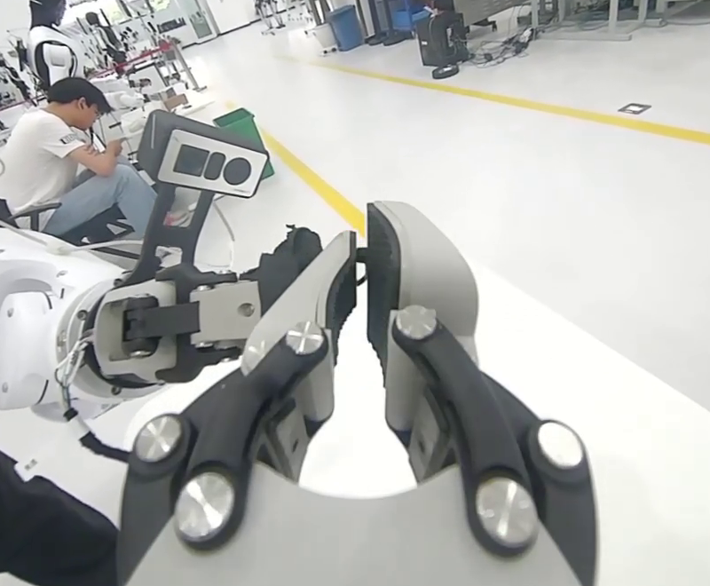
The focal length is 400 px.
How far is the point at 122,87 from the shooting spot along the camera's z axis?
2.475m

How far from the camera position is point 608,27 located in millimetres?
2862

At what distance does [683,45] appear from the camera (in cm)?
242.5

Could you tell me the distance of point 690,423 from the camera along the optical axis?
0.423m

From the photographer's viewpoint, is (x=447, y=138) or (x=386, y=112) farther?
(x=386, y=112)

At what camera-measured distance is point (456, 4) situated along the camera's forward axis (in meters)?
3.385

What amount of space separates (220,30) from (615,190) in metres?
7.310

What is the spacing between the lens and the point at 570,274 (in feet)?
4.768

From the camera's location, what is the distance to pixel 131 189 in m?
2.156

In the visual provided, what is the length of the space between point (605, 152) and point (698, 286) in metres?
0.937

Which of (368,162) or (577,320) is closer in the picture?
(577,320)

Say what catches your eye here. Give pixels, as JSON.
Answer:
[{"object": "tie", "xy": [359, 260]}]

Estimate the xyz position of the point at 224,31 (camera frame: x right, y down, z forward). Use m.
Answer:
(-2.363, -4.724, 6.432)

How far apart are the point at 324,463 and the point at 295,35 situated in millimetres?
8180

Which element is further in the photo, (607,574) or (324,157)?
(324,157)

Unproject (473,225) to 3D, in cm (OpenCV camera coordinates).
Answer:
(55.0, -32.5, 180.3)

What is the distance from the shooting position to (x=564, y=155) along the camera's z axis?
1.973 meters

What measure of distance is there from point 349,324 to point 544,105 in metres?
2.528
